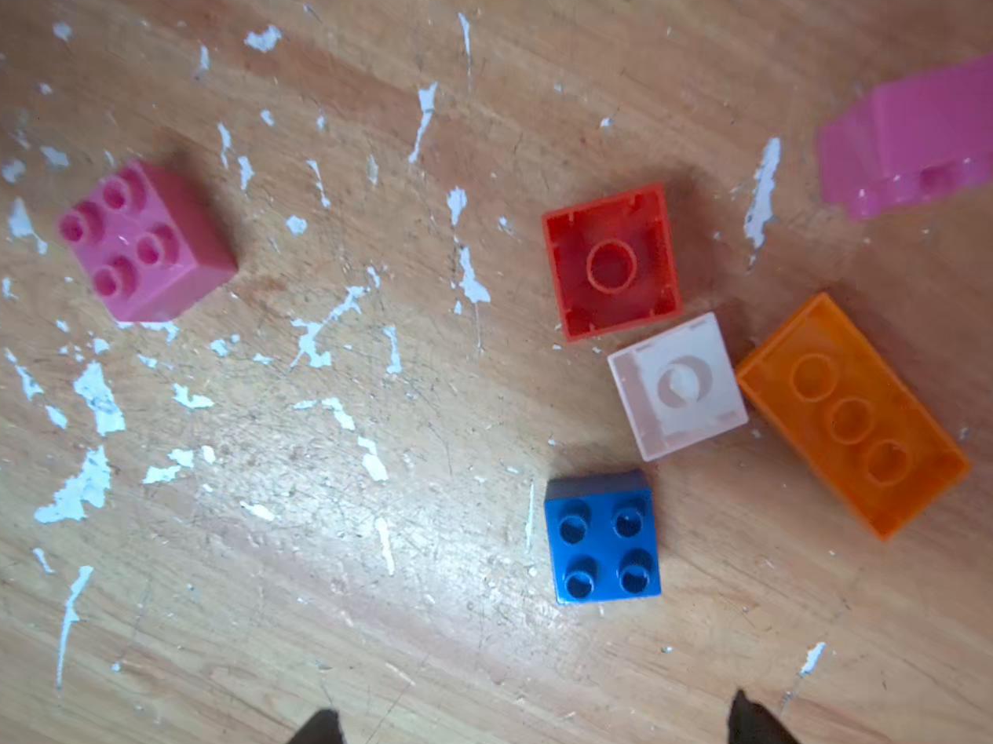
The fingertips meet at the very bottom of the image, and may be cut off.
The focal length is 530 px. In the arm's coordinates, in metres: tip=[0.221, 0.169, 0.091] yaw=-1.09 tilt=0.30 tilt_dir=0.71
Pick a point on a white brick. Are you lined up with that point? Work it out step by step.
White brick: pixel (677, 386)
Spot straight below the gripper: (557, 577)
Gap right in the image ~ 0.034 m
Gap up in the image ~ 0.054 m
Image right, in the arm's axes = (cos(yaw), sin(yaw)) = (cos(-1.09), sin(-1.09)) = (0.462, -0.887)
Image up, in the arm's axes = (-sin(yaw), cos(yaw)) = (0.887, 0.462)
Move = gap right * image right + gap up * image up = 0.034 * (0.462, -0.887) + 0.054 * (0.887, 0.462) = (0.064, -0.005) m
New position = tip + move = (0.221, 0.169) + (0.064, -0.005) = (0.285, 0.164) m
Length of the move = sqrt(0.064**2 + (-0.005)**2) = 0.064 m
Lined up (within 0.02 m)? 0.064 >= 0.02, so no
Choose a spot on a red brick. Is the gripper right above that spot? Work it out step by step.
Red brick: pixel (611, 259)
Spot straight below the gripper: (557, 577)
Gap right in the image ~ 0.014 m
Gap up in the image ~ 0.087 m
Image right, in the arm's axes = (cos(yaw), sin(yaw)) = (cos(-1.09), sin(-1.09)) = (0.462, -0.887)
Image up, in the arm's axes = (-sin(yaw), cos(yaw)) = (0.887, 0.462)
Move = gap right * image right + gap up * image up = 0.014 * (0.462, -0.887) + 0.087 * (0.887, 0.462) = (0.084, 0.028) m
New position = tip + move = (0.221, 0.169) + (0.084, 0.028) = (0.305, 0.197) m
Length of the move = sqrt(0.084**2 + 0.028**2) = 0.089 m
Lined up (within 0.02 m)? 0.089 >= 0.02, so no
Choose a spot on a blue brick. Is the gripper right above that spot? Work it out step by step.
Blue brick: pixel (602, 537)
Spot straight below the gripper: (557, 577)
Gap right in the image ~ 0.013 m
Gap up in the image ~ 0.011 m
Image right, in the arm's axes = (cos(yaw), sin(yaw)) = (cos(-1.09), sin(-1.09)) = (0.462, -0.887)
Image up, in the arm's axes = (-sin(yaw), cos(yaw)) = (0.887, 0.462)
Move = gap right * image right + gap up * image up = 0.013 * (0.462, -0.887) + 0.011 * (0.887, 0.462) = (0.016, -0.006) m
New position = tip + move = (0.221, 0.169) + (0.016, -0.006) = (0.237, 0.163) m
Length of the move = sqrt(0.016**2 + (-0.006)**2) = 0.017 m
Lined up (within 0.02 m)? 0.017 < 0.02, so yes
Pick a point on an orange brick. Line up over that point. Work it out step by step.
Orange brick: pixel (851, 413)
Spot straight below the gripper: (557, 577)
Gap right in the image ~ 0.084 m
Gap up in the image ~ 0.046 m
Image right, in the arm's axes = (cos(yaw), sin(yaw)) = (cos(-1.09), sin(-1.09)) = (0.462, -0.887)
Image up, in the arm's axes = (-sin(yaw), cos(yaw)) = (0.887, 0.462)
Move = gap right * image right + gap up * image up = 0.084 * (0.462, -0.887) + 0.046 * (0.887, 0.462) = (0.080, -0.053) m
New position = tip + move = (0.221, 0.169) + (0.080, -0.053) = (0.301, 0.116) m
Length of the move = sqrt(0.080**2 + (-0.053)**2) = 0.096 m
Lined up already (within 0.02 m)? 0.096 >= 0.02, so no
